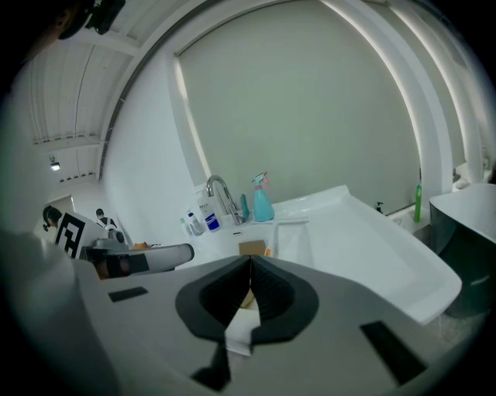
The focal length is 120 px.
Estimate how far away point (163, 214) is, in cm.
88.2
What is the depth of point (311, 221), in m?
0.379
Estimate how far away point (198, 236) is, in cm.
64.4
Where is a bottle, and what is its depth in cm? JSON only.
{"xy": [262, 206], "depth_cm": 48.5}
